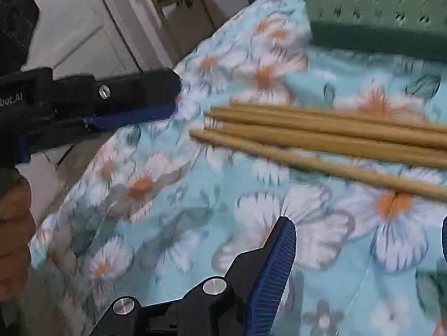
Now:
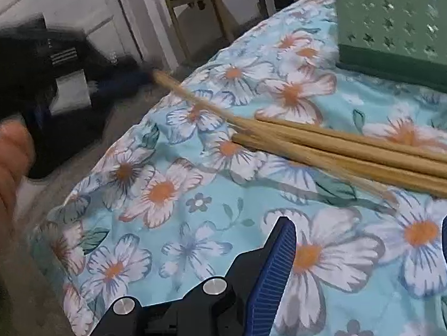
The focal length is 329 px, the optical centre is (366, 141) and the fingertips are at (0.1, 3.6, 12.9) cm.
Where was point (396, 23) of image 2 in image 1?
out of view
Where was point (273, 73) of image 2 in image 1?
[246, 58]
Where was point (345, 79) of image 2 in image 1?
[317, 56]
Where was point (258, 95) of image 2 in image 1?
[233, 81]
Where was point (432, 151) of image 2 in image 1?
[404, 119]
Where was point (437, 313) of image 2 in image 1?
[411, 290]
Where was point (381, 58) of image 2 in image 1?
[353, 31]
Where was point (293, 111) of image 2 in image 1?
[266, 93]
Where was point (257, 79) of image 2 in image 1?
[232, 66]
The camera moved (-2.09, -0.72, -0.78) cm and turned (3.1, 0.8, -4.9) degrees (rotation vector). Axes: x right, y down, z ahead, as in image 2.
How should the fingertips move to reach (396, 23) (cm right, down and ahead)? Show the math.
Match in image 1: out of view, so can't triangulate
Estimated depth ≈ 24.8 cm
Right of the camera ≈ 2.4 cm
Down from the camera ≈ -9.3 cm
Offset = (right, down, depth) − fingertips = (2.4, -9.3, 24.8) − (0.1, 3.6, 12.9) = (2.3, -12.9, 11.9) cm
Would closing now pinch that exact spot? no
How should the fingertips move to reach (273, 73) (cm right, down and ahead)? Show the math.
Match in image 1: (246, 58)
Lens distortion: too large to triangulate
Estimated depth ≈ 28.8 cm
Right of the camera ≈ -8.5 cm
Down from the camera ≈ -6.2 cm
Offset = (right, down, depth) − fingertips = (-8.5, -6.2, 28.8) − (0.1, 3.6, 12.9) = (-8.6, -9.8, 15.9) cm
Would closing now pinch that exact spot? no
